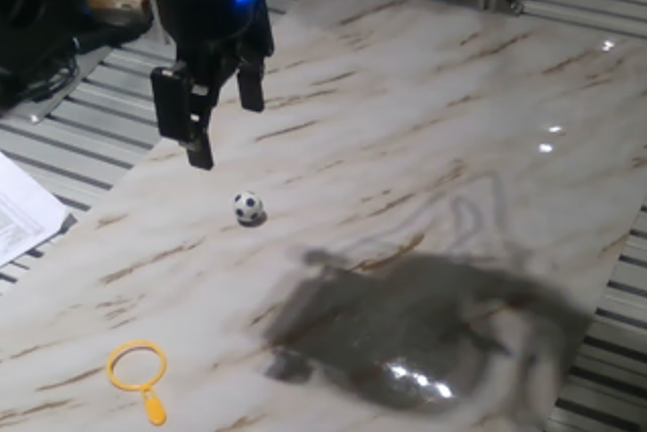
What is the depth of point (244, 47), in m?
0.78
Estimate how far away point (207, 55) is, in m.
0.75
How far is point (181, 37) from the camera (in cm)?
73.1
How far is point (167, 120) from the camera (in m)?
0.76
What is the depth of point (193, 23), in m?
0.72
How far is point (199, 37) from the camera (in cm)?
72.7
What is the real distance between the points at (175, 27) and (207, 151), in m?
0.11
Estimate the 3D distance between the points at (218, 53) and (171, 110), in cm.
6.2
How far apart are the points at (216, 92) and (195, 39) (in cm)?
5.2
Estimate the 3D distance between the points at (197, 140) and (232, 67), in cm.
6.9
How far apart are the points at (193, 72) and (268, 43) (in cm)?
11.0
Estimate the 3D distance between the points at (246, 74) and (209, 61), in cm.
8.4
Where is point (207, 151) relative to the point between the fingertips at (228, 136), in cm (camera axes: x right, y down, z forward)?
-1.2, 2.1, -4.4
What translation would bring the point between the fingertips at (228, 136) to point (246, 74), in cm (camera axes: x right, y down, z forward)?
1.7, -5.6, -0.3
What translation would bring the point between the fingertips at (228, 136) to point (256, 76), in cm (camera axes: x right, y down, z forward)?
2.6, -5.4, -0.2
